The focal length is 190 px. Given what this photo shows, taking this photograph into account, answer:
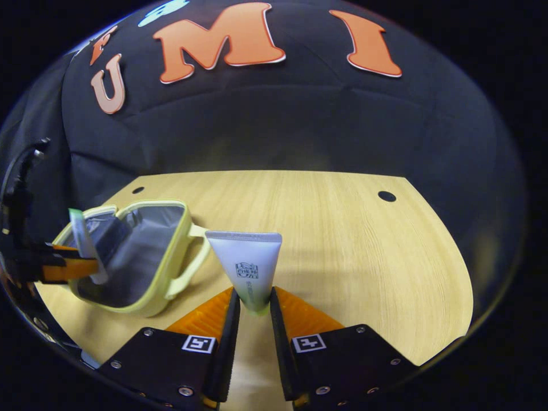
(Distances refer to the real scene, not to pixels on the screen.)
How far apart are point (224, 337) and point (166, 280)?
192 millimetres

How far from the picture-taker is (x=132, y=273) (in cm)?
24.5

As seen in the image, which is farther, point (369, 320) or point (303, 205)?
point (303, 205)

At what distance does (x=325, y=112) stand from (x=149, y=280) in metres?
0.571

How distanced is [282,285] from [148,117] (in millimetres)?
664

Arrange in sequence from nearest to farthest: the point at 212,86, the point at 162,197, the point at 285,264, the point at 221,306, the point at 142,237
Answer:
the point at 221,306
the point at 285,264
the point at 142,237
the point at 212,86
the point at 162,197

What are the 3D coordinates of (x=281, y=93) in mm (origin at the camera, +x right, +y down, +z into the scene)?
(28, -315, 379)

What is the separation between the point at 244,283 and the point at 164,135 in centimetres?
61.4

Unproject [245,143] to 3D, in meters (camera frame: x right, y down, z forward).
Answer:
(-0.079, -0.207, 0.506)

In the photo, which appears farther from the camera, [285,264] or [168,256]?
[285,264]

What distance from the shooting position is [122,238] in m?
0.300

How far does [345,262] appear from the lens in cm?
28.5

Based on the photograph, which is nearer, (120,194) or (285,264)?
(285,264)

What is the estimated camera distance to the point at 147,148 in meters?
0.534

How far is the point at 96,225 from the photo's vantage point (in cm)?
31.6

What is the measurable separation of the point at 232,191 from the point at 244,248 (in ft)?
1.386

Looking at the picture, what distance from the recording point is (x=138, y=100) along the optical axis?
382mm

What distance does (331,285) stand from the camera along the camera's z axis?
250 millimetres

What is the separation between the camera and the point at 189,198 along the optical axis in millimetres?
475

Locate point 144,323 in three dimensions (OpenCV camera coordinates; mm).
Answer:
(-200, 218, 176)

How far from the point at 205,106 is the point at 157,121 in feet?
0.629

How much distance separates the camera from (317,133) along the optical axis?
1.487 feet

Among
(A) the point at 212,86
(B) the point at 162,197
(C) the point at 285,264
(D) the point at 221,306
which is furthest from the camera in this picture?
(B) the point at 162,197
